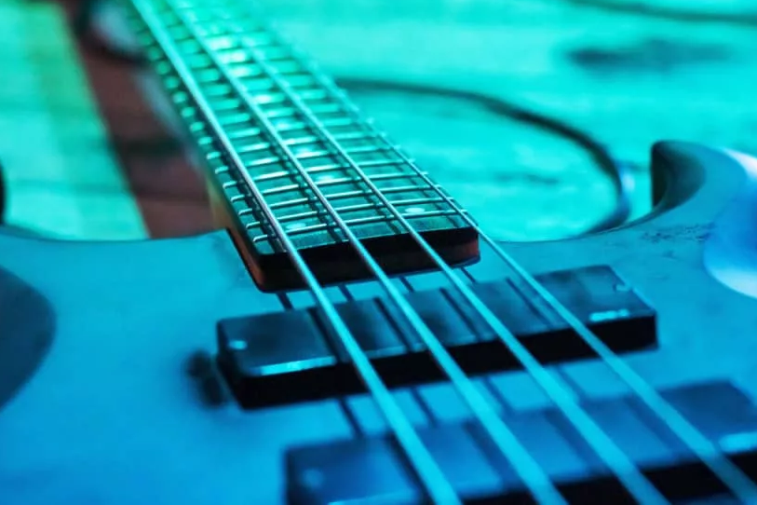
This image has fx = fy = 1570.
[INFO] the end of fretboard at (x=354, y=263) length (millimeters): 62
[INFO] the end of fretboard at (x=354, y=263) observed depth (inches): 17
